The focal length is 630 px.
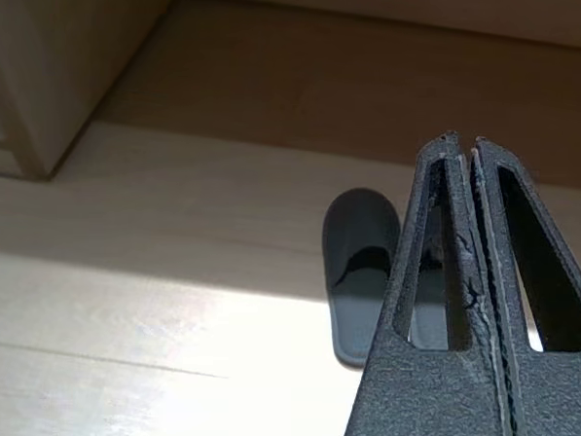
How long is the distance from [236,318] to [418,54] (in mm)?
620

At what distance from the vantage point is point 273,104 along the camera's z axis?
107.9cm

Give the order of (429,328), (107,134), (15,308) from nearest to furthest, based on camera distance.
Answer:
(429,328) → (15,308) → (107,134)

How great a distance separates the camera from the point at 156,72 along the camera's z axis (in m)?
1.143

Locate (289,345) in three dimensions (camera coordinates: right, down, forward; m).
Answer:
(0.002, 0.157, 0.805)

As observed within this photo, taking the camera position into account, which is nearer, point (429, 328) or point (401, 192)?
point (429, 328)

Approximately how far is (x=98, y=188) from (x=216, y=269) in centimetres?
23.5

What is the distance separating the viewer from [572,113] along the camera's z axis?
1.030 m

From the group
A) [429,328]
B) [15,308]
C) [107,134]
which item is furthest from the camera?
[107,134]

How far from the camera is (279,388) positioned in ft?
2.535

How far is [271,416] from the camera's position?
0.752 meters

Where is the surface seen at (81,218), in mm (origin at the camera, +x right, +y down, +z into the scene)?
(-285, -2, 951)

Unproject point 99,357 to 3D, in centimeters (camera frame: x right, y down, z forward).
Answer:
(-22.1, 16.5, 81.7)

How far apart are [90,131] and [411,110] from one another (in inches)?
20.38

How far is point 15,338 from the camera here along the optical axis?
2.760 ft

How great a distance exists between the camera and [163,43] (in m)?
1.194

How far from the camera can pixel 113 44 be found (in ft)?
3.594

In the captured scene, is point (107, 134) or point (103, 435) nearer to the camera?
point (103, 435)

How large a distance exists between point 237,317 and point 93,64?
19.25 inches

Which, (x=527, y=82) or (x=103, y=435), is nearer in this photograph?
(x=103, y=435)

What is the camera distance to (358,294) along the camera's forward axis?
82.5cm

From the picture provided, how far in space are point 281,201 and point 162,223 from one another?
0.169 metres

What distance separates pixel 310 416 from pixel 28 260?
0.436 m
